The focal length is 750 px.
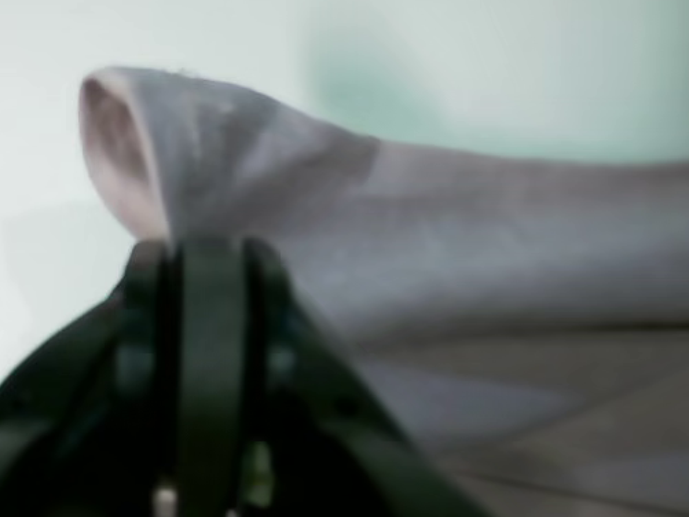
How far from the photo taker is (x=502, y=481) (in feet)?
0.708

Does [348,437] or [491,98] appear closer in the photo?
[348,437]

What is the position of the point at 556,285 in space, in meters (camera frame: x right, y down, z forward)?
(0.055, 0.008, 0.215)

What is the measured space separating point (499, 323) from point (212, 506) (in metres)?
0.134

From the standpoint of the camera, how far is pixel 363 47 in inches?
9.23

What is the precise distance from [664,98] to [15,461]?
22.3cm

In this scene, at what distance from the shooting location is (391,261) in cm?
20.8

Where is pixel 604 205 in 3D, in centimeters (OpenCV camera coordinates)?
(6.8, -1.3, 22.1)

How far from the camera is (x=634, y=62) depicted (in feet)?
0.796

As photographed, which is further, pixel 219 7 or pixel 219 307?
pixel 219 7

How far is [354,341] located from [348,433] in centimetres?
12.4

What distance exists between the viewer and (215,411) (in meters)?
0.092

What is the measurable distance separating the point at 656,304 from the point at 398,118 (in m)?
0.088

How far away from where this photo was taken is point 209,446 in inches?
3.64

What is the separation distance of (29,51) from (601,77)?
0.562 feet

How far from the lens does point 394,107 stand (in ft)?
0.770

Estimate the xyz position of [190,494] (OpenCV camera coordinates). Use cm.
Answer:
(-2.0, 3.1, 9.4)

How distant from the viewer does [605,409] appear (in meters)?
0.222

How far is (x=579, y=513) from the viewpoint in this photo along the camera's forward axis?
219mm

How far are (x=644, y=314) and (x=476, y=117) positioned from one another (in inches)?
2.87
